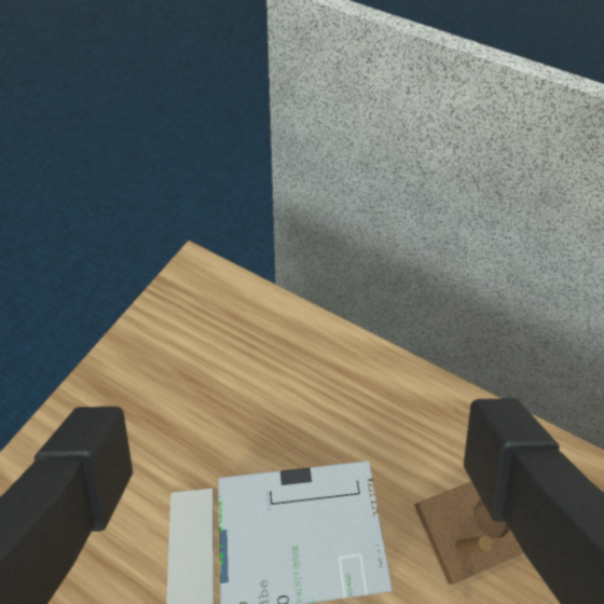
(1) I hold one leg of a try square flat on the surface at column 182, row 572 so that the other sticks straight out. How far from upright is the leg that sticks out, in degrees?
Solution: Around 0 degrees
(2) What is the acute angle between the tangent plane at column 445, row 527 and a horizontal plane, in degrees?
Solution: Around 0 degrees
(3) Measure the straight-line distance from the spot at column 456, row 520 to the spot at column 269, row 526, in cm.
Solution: Around 14.8 centimetres
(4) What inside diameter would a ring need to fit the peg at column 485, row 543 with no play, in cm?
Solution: Around 0.9 centimetres
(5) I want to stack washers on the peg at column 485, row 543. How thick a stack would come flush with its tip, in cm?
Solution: Around 4.9 centimetres
